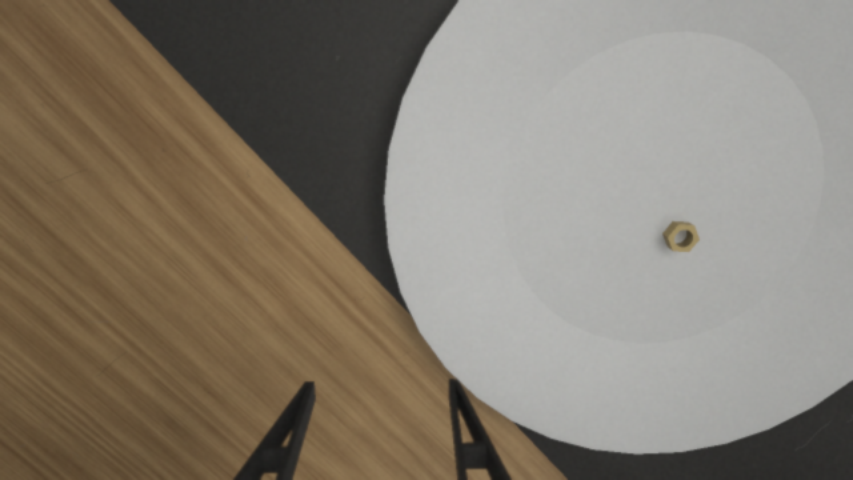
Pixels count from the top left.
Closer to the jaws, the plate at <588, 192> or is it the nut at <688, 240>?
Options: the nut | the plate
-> the plate
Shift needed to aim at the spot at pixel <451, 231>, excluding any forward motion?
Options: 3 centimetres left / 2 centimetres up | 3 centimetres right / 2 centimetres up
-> 3 centimetres right / 2 centimetres up
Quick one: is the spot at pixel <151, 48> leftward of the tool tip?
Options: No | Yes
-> Yes
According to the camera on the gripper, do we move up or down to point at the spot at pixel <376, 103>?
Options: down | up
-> up
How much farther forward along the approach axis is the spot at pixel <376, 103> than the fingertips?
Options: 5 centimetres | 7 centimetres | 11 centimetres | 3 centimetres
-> 11 centimetres
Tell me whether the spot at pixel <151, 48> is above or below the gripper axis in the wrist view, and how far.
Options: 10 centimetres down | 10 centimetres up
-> 10 centimetres up
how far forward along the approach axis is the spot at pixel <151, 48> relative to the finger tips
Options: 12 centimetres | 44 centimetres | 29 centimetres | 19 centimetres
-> 12 centimetres
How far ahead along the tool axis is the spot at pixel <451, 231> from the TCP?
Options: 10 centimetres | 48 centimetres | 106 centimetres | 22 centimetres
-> 10 centimetres
